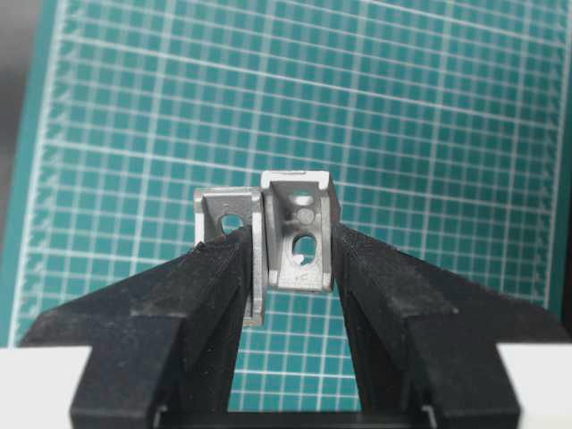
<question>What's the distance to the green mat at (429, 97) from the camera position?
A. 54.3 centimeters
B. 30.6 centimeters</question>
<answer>B</answer>
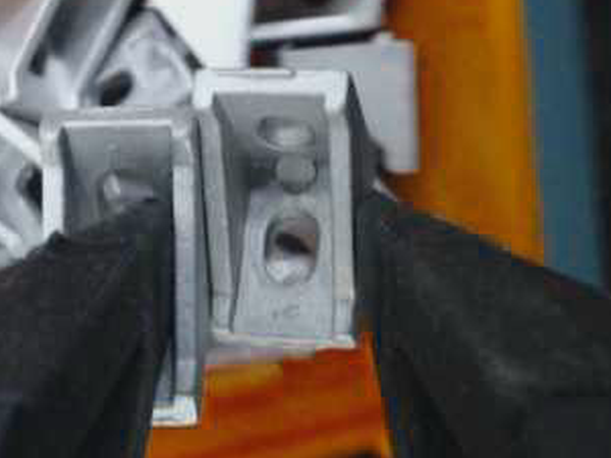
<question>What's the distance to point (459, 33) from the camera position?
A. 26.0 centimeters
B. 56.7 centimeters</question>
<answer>A</answer>
